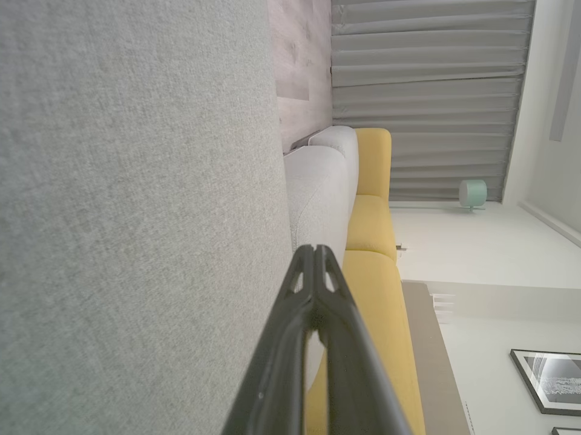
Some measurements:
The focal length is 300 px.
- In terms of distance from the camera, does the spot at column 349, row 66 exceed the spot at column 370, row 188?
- yes
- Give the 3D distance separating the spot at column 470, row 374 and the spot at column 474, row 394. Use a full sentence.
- The vector from the spot at column 470, row 374 to the spot at column 474, row 394 has a length of 0.4 ft.
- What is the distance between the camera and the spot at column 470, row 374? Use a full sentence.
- The camera depth at the spot at column 470, row 374 is 4.9 ft.
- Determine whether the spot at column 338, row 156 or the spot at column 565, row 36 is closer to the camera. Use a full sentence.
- Checking the spot at column 338, row 156 against the spot at column 565, row 36, the one with less depth is the spot at column 338, row 156.
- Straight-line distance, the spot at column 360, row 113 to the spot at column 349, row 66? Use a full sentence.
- In the real scene, the spot at column 360, row 113 and the spot at column 349, row 66 are separated by 1.7 ft, point to point.
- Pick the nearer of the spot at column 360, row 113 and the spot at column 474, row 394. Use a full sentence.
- Of the two, the spot at column 360, row 113 and the spot at column 474, row 394, the one nearest the camera is the spot at column 474, row 394.
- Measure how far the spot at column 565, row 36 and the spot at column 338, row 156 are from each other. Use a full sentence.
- The actual distance between the spot at column 565, row 36 and the spot at column 338, row 156 is close to 10.2 ft.
